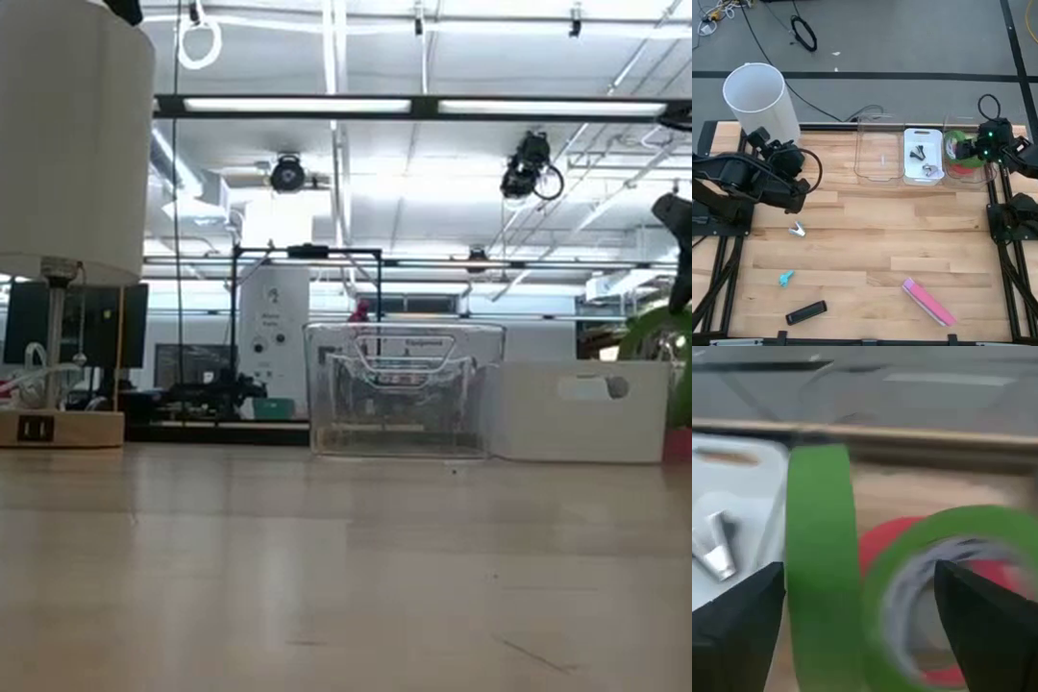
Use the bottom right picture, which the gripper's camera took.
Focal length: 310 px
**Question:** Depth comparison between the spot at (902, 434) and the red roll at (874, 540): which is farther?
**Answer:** The spot at (902, 434)

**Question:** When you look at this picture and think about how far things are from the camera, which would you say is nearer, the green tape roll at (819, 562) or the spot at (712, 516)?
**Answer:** The green tape roll at (819, 562)

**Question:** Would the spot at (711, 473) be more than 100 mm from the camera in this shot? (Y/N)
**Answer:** Y

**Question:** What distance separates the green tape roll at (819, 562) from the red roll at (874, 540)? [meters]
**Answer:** About 0.124 m

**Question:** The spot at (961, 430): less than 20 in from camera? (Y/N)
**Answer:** Y

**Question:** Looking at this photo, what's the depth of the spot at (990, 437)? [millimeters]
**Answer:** About 258 mm

